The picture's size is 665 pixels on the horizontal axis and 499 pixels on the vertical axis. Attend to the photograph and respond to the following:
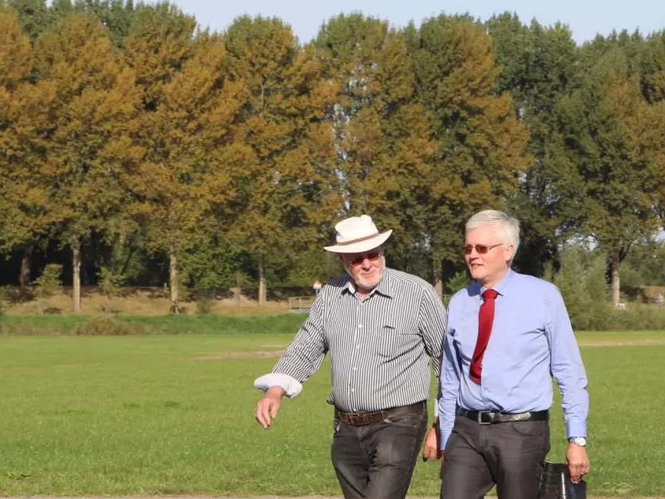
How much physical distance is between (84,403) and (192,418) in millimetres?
4385

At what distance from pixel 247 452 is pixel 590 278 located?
60046 millimetres

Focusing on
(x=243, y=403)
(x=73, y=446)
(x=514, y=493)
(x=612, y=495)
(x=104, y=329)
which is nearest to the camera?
(x=514, y=493)

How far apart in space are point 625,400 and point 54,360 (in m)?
24.3

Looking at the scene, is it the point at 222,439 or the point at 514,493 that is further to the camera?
the point at 222,439

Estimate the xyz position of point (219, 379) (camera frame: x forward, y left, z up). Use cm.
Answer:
(3724, 259, -298)

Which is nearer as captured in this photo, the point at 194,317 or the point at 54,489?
the point at 54,489

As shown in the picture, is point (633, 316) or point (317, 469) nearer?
point (317, 469)

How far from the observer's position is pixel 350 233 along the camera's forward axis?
25.5ft

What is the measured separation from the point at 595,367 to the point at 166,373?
35.6 ft

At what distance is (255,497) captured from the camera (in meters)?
15.0

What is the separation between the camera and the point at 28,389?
110ft

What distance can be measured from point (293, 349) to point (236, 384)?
27310mm

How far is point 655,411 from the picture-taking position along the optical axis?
2587 cm

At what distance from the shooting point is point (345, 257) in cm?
766

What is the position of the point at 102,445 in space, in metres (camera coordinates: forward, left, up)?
(20.69, 2.93, -2.50)

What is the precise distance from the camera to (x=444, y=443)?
742cm

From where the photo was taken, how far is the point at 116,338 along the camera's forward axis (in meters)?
71.1

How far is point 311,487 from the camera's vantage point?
1582 centimetres

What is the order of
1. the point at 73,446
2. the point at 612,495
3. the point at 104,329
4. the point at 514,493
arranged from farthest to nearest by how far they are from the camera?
the point at 104,329, the point at 73,446, the point at 612,495, the point at 514,493

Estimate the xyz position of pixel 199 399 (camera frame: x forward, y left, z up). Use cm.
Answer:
(2972, 243, -275)

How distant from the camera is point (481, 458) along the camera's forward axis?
23.7 feet

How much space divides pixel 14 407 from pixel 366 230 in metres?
21.1
